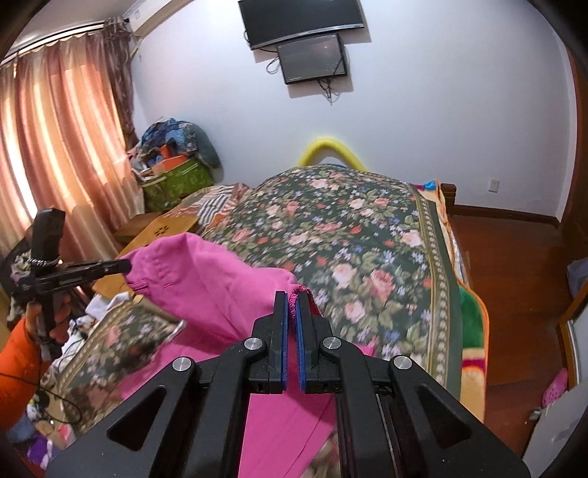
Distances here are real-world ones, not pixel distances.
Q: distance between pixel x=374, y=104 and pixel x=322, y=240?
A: 116.8 cm
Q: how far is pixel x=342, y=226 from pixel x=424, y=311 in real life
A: 28.7 cm
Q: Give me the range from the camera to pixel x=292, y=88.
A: 123.3 cm
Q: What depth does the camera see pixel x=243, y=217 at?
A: 72.2 cm
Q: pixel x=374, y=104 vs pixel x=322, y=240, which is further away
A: pixel x=374, y=104
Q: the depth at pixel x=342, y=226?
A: 54.1 cm
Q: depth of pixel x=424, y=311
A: 32.0 cm
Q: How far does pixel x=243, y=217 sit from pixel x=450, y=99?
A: 140.1 cm
